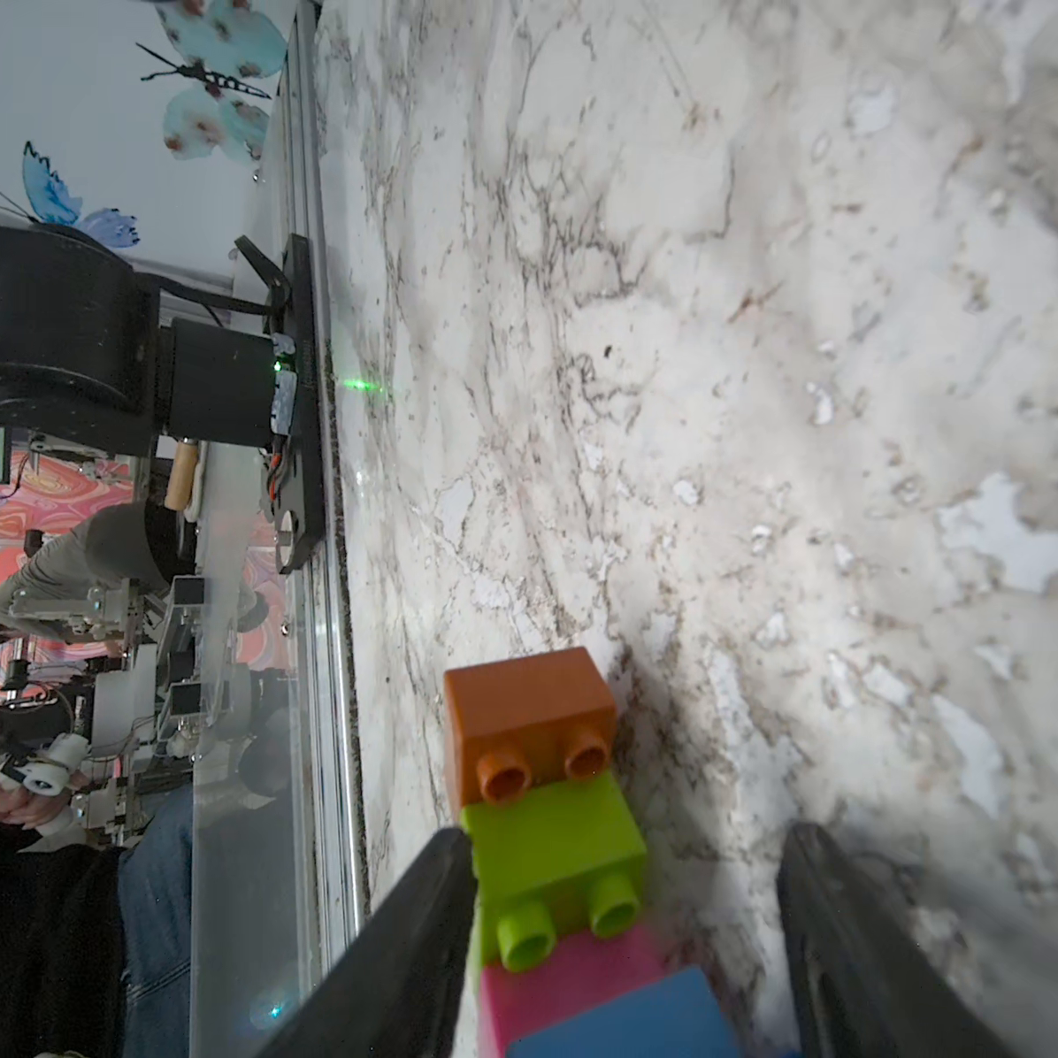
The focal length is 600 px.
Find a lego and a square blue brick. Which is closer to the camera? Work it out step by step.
Lego: pixel (533, 716), depth ≈ 11.3 cm
Square blue brick: pixel (663, 1023), depth ≈ 8.7 cm
Depths: 8.7 < 11.3
Closer to the camera: square blue brick
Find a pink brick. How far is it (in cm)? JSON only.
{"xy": [593, 970], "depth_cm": 10.0}
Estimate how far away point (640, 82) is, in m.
0.14
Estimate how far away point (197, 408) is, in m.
0.33
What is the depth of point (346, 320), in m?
0.33
